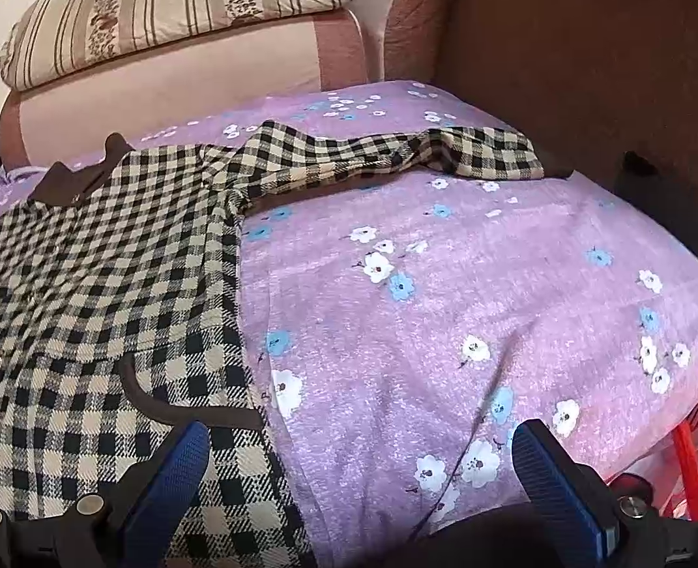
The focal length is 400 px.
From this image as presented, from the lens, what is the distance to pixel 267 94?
69.4 centimetres

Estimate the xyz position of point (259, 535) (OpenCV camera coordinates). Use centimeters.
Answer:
(-4.5, 12.3, 16.7)

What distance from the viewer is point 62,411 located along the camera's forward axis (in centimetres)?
19.6

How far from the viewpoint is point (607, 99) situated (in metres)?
0.383

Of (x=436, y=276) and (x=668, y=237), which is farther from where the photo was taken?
(x=668, y=237)

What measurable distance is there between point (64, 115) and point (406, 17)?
702 millimetres

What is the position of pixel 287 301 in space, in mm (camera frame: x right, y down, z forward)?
(-41, 12, 266)

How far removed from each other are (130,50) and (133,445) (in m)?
0.713

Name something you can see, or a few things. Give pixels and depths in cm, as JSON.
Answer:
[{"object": "bare bedsheet", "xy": [498, 284], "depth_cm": 26.7}, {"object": "shirt", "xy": [42, 316], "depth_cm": 26.1}]

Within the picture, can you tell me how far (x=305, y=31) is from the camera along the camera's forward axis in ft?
2.173

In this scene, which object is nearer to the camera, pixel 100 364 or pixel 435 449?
pixel 435 449

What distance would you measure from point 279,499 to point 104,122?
75.5cm

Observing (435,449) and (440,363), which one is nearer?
(435,449)

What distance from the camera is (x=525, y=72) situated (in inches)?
20.29

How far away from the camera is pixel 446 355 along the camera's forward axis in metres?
0.227

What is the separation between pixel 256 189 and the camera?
13.70 inches

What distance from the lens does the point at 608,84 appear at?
37.5 centimetres

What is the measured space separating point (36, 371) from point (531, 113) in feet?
2.172
